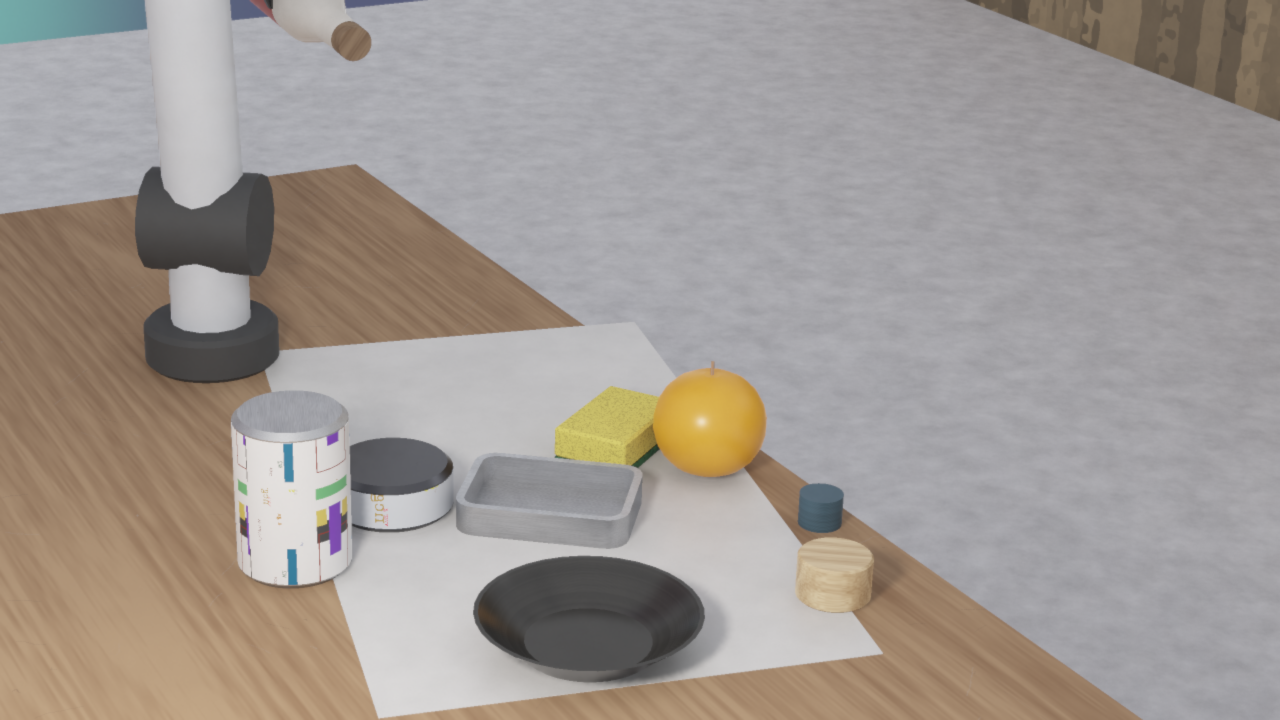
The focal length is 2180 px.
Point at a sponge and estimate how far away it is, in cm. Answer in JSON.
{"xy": [610, 429], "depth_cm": 156.4}
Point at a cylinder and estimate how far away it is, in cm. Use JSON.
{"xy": [834, 575], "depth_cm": 137.7}
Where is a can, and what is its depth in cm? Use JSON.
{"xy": [292, 488], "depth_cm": 136.4}
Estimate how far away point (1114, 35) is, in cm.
592.7
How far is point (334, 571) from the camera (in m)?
1.403
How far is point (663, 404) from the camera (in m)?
1.543
